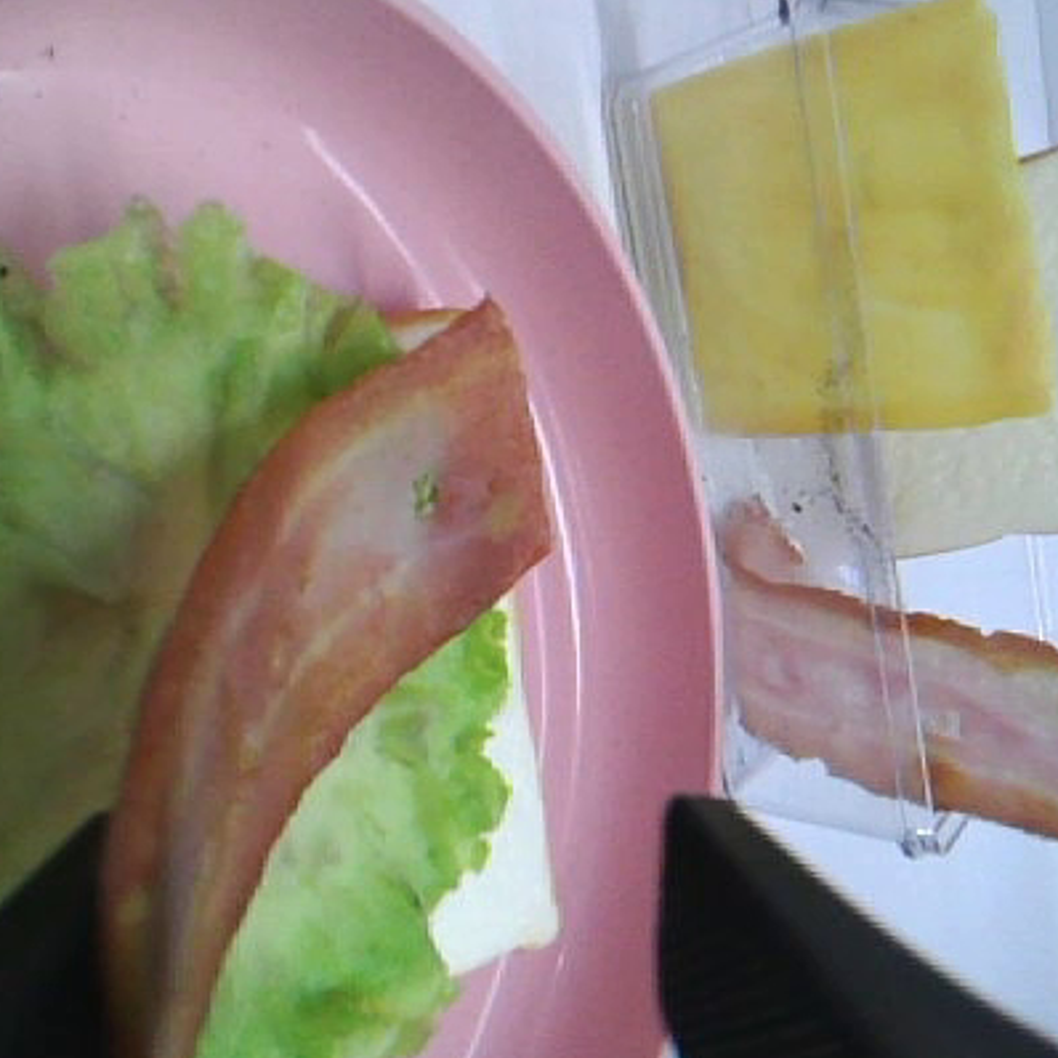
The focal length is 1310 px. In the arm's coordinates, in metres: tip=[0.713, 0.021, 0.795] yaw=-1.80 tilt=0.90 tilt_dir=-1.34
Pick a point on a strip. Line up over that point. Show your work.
Strip: at (392, 517)
Going straight down, the gripper lands at: (275, 864)
Offset right in the image ≈ 0.041 m
Offset up in the image ≈ 0.036 m
Image right, in the arm's axes = (cos(yaw), sin(yaw)) = (cos(-1.80), sin(-1.80)) = (-0.227, -0.974)
Image up, in the arm's axes = (-sin(yaw), cos(yaw)) = (0.974, -0.227)
Move = offset right × image right + offset up × image up = 0.041 × (-0.227, -0.974) + 0.036 × (0.974, -0.227) = (0.026, -0.048) m
Goal = tip + move = (0.713, 0.021) + (0.026, -0.048) = (0.739, -0.027) m
Distance to move = √(0.026² + (-0.048)²) = 0.055 m
Lined up before the move (within 0.02 m)? 0.055 ≥ 0.02, so no
